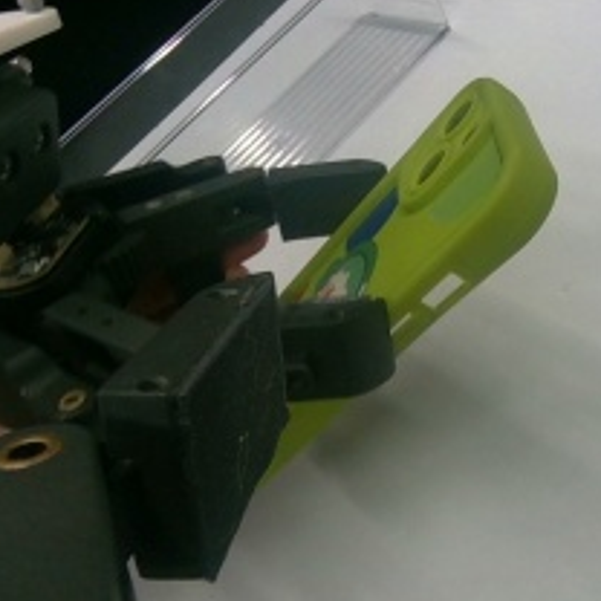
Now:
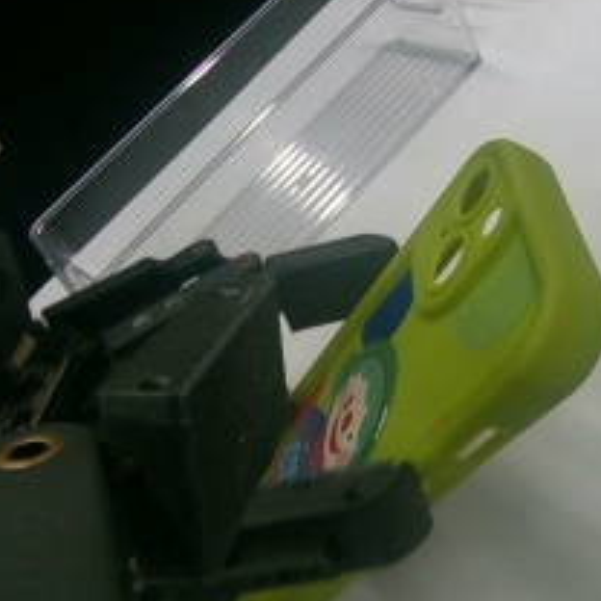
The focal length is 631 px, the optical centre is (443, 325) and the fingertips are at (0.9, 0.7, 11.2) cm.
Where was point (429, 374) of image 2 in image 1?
[404, 251]
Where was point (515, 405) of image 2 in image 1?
[476, 252]
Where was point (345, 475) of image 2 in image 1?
[329, 304]
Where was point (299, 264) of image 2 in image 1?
[299, 175]
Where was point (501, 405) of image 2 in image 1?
[463, 251]
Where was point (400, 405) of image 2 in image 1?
[375, 279]
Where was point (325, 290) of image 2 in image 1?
[319, 204]
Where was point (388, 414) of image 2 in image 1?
[365, 288]
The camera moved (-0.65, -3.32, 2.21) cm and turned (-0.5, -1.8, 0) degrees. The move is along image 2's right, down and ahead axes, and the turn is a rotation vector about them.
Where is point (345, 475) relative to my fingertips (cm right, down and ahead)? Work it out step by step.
Match in image 1: (329, 304)
Lens distortion: small
With the camera's turn undone = (329, 304) rotated by (0.5, 1.8, 0) degrees = (349, 299)
Disparity in y = 299 − 475 = -176 px
Pixels from centre = 299 − 325 = -26 px
Depth = (focal length × move down − pixels from centre × move ahead) / disparity = (631 × (-3.32) − (-26) × 2.21) / (-176) = (-2094.92 − (-57.46)) / (-176) = -2037.46 / (-176) = 11.6 cm
Right of the camera = (x − centre x) × depth / focal length = (345 − 443) × 11.6 / 631 = -1.8 cm
Down from the camera = (y − centre y) × depth / focal length = (475 − 325) × 11.6 / 631 = 2.8 cm
From the fingertips = (right, down, depth) − fingertips = (-1.8, 2.8, 11.6) − (0.9, 0.7, 11.2) = (-2.7, 2.1, 0.4) cm
Would closing now pinch that exact spot? no
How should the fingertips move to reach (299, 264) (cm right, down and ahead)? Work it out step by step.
Match in image 1: (299, 175)
Lens distortion: small
With the camera's turn undone = (299, 175) rotated by (0.5, 1.8, 0) degrees = (319, 170)
Disparity in y = 170 − 264 = -94 px
Pixels from centre = 170 − 325 = -155 px
Depth = (focal length × move down − pixels from centre × move ahead) / disparity = (631 × (-3.32) − (-155) × 2.21) / (-94) = (-2094.92 − (-342.55)) / (-94) = -1752.37 / (-94) = 18.6 cm
Right of the camera = (x − centre x) × depth / focal length = (299 − 443) × 18.6 / 631 = -4.2 cm
Down from the camera = (y − centre y) × depth / focal length = (264 − 325) × 18.6 / 631 = -1.8 cm
From the fingertips = (right, down, depth) − fingertips = (-4.2, -1.8, 18.6) − (0.9, 0.7, 11.2) = (-5.1, -2.5, 7.4) cm
Would closing now pinch that exact spot? no
